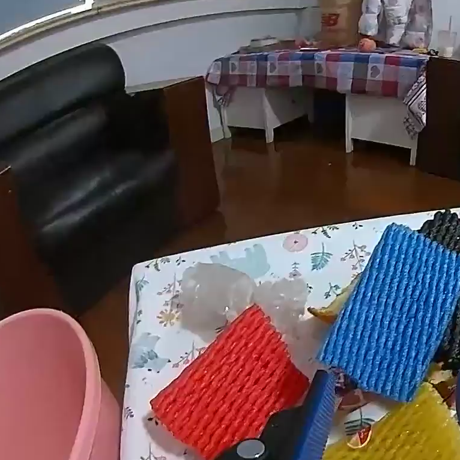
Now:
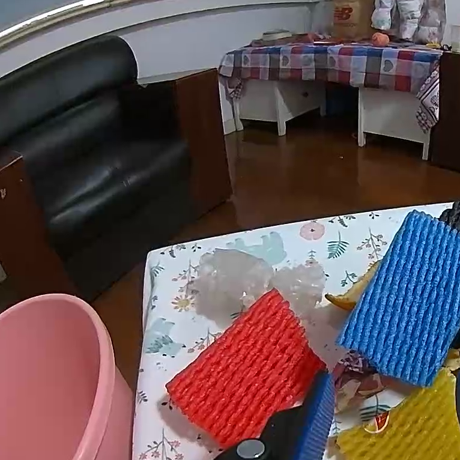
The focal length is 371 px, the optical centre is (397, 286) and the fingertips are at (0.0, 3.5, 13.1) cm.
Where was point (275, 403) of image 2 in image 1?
[258, 418]
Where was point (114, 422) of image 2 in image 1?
[101, 437]
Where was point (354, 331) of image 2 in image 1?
[333, 348]
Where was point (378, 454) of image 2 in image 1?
out of view
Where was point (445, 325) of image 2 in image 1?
[425, 340]
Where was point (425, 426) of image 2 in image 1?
[407, 440]
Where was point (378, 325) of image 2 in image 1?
[358, 341]
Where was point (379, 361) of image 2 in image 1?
[359, 377]
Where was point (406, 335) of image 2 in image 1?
[386, 351]
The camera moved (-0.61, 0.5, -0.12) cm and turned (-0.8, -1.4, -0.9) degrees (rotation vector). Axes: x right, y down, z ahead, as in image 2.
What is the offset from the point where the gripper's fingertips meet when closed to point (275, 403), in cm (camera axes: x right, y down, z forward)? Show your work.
Same point in image 1: (258, 418)
Lens distortion: too large to triangulate
Depth by eye ~ 20.4 cm
Right of the camera ~ -7.2 cm
Down from the camera ~ 6.9 cm
Offset = (right, down, depth) - fingertips = (-7.2, 6.9, 20.4) - (0.0, 3.5, 13.1) = (-7.2, 3.4, 7.3) cm
If I closed now, would that point be between the fingertips? no
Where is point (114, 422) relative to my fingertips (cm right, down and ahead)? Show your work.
Same point in image 1: (101, 437)
Lens distortion: too large to triangulate
Depth by eye ~ 16.7 cm
Right of the camera ~ -17.4 cm
Down from the camera ~ 8.4 cm
Offset = (right, down, depth) - fingertips = (-17.4, 8.4, 16.7) - (0.0, 3.5, 13.1) = (-17.4, 4.9, 3.6) cm
If I closed now, would that point be between the fingertips? no
